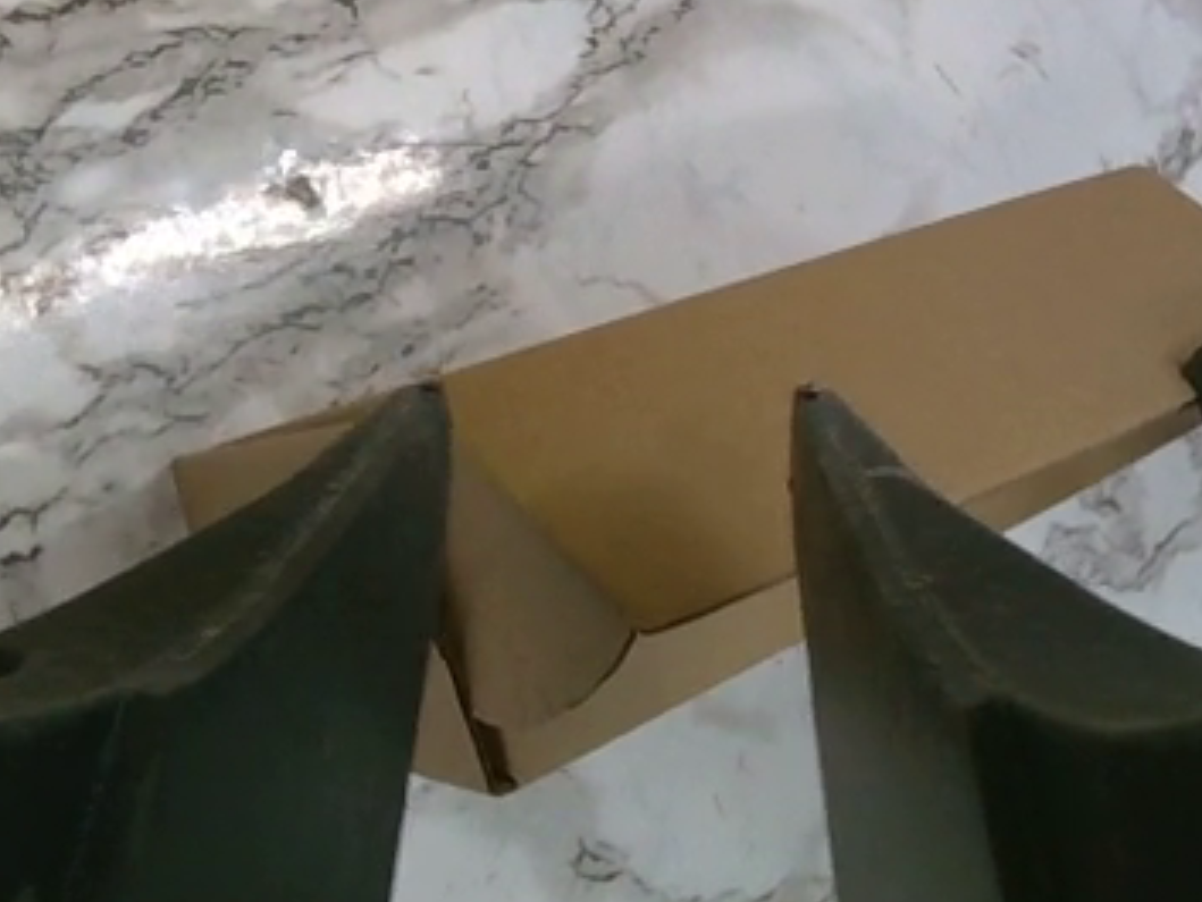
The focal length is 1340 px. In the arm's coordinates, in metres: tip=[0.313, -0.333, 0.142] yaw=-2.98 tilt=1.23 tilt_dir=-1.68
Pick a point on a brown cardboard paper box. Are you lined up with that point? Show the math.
Brown cardboard paper box: pixel (1016, 338)
Going straight down, the gripper lands at: (464, 453)
Error right in the image ≈ 0.096 m
Error up in the image ≈ 0.024 m
Image right, in the arm's axes = (cos(yaw), sin(yaw)) = (cos(-2.98), sin(-2.98)) = (-0.987, -0.161)
Image up, in the arm's axes = (-sin(yaw), cos(yaw)) = (0.161, -0.987)
Move = error right × image right + error up × image up = 0.096 × (-0.987, -0.161) + 0.024 × (0.161, -0.987) = (-0.091, -0.039) m
New position = tip + move = (0.313, -0.333) + (-0.091, -0.039) = (0.222, -0.372) m
Distance to move = √((-0.091)² + (-0.039)²) = 0.099 m
Lined up (within 0.02 m)? 0.099 ≥ 0.02, so no
